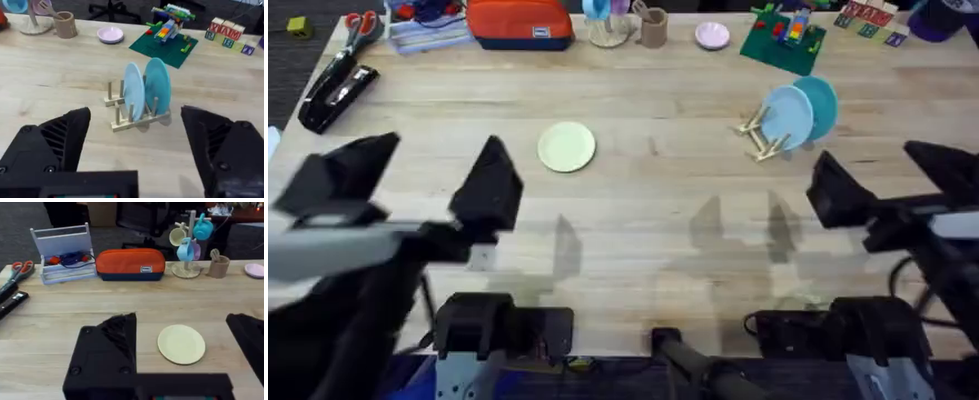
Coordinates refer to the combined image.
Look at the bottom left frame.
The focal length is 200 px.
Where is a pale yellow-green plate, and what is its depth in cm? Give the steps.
Location: (182, 343)
Edge pixels: (159, 333), (203, 355)
Apparent size = sqrt((203 - 159)**2 + (355 - 333)**2) = 49 px
Actual size ~ 11.7 cm
Distance from the camera = focal length * actual size / apparent size = 200 * 11.7 / 49 = 47.8 cm
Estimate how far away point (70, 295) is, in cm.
64.3
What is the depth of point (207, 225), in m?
0.592
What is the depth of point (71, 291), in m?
0.659
